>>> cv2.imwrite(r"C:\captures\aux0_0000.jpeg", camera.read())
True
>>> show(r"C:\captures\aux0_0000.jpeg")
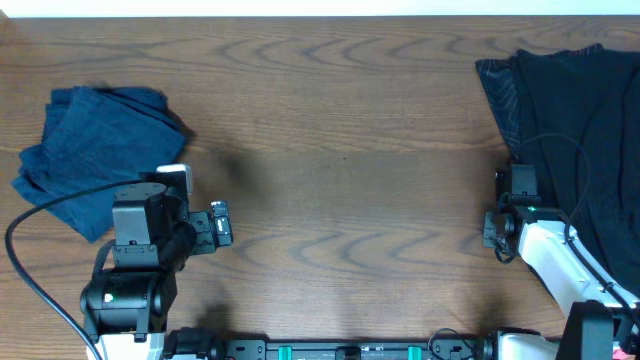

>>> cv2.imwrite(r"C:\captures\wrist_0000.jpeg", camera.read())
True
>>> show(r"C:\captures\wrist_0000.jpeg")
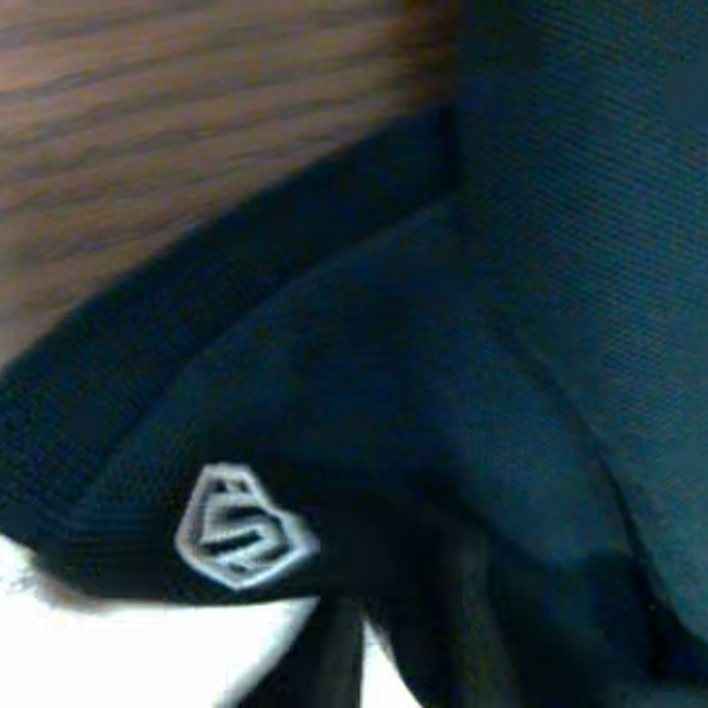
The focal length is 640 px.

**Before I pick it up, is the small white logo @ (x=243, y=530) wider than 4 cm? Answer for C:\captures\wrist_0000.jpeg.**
nope

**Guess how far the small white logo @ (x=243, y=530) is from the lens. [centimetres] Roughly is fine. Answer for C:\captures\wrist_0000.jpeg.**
10 cm

